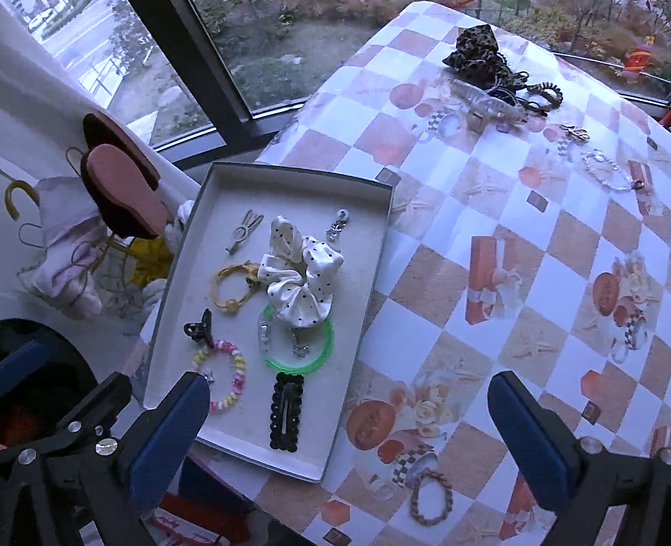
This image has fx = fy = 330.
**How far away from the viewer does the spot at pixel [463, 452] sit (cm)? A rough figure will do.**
27 centimeters

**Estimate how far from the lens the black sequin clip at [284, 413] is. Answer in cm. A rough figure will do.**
30 centimeters

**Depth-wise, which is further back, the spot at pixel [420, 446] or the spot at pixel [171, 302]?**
The spot at pixel [171, 302]

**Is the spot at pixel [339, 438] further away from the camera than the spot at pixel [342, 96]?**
No

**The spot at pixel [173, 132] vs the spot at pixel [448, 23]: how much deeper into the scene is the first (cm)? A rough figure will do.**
65 centimeters

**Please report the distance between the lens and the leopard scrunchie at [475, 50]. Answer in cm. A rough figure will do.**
35 centimeters

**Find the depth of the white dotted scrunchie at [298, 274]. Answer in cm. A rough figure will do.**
31 centimeters

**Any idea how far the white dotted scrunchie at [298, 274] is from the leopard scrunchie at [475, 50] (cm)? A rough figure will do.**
38 centimeters

